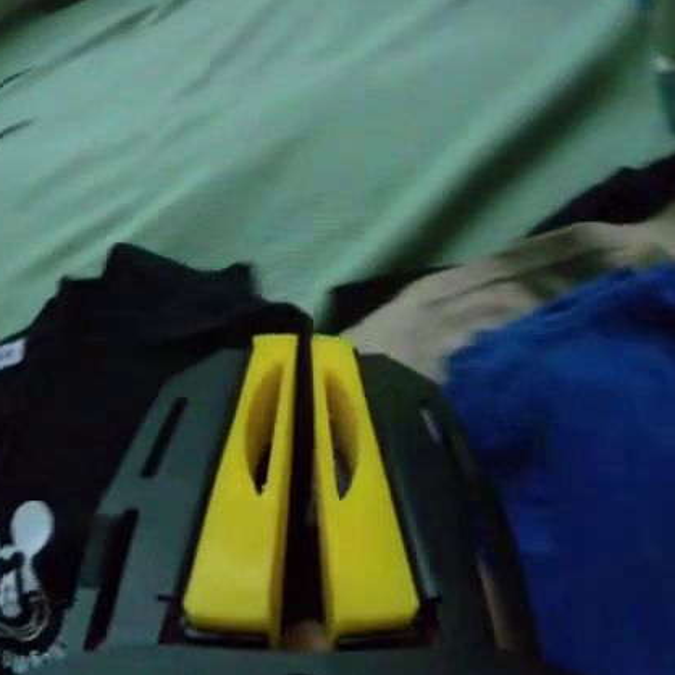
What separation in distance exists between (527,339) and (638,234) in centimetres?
9.7

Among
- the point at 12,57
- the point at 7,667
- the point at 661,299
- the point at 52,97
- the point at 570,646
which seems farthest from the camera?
the point at 12,57

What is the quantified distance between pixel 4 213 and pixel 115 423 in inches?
13.60

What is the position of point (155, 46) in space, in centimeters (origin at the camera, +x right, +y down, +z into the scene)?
(-24.5, -40.5, 52.4)

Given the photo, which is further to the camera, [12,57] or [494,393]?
[12,57]

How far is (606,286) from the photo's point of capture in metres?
0.187

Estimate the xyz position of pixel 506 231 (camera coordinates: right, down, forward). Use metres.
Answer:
(0.106, -0.066, 0.270)

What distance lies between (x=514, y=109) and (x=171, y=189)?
28.3 cm

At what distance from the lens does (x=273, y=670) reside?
0.045 metres

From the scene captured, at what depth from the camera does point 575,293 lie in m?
0.192

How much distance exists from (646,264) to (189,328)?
0.271 meters

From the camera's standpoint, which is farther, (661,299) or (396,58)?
(396,58)

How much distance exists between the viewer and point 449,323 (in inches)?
8.26

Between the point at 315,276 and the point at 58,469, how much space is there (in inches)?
9.02

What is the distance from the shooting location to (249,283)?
30.6cm

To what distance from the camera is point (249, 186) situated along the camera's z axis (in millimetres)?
345

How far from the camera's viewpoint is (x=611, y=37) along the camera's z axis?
1.064 ft

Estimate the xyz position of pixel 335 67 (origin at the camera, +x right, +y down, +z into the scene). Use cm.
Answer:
(0.0, -25.9, 39.2)

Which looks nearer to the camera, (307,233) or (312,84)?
(307,233)

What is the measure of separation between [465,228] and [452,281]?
0.068 m

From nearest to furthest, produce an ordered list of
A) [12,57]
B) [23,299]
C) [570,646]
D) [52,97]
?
[570,646] < [23,299] < [52,97] < [12,57]

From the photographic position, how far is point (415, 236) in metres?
0.276

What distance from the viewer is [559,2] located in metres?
0.390
